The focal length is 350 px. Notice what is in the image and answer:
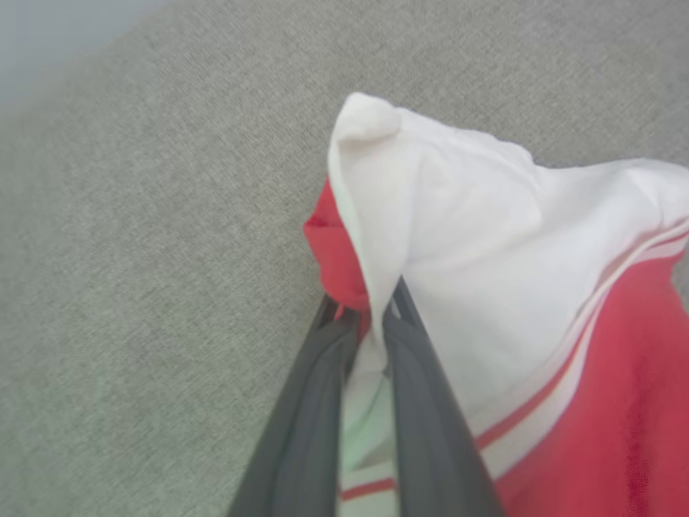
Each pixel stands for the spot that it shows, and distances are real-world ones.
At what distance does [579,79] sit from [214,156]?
0.172m

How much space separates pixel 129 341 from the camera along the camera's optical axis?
0.152 metres

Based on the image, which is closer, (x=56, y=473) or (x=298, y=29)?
(x=56, y=473)

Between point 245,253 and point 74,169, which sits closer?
point 245,253

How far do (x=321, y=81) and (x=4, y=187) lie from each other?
0.165m

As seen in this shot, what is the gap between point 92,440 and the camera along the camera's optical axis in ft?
0.479

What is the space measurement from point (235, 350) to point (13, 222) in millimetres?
128

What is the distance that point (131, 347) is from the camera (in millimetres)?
151

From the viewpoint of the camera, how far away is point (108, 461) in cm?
14.4

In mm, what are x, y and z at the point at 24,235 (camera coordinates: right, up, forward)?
(-148, 11, 171)

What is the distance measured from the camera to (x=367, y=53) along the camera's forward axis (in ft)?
0.539

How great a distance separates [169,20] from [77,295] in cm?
14.9

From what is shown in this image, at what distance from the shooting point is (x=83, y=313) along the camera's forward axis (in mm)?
157

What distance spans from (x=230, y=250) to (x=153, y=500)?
99 millimetres

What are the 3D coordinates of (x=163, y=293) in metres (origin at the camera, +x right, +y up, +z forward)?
(-0.075, -0.014, 0.154)

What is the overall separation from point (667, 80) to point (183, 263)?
0.774 ft

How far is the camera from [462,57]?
157 mm

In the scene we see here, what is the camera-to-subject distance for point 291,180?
0.511 ft

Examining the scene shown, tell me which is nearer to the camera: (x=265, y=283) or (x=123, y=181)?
(x=265, y=283)

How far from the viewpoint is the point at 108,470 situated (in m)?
0.143

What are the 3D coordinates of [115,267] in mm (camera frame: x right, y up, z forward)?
(-98, -4, 159)
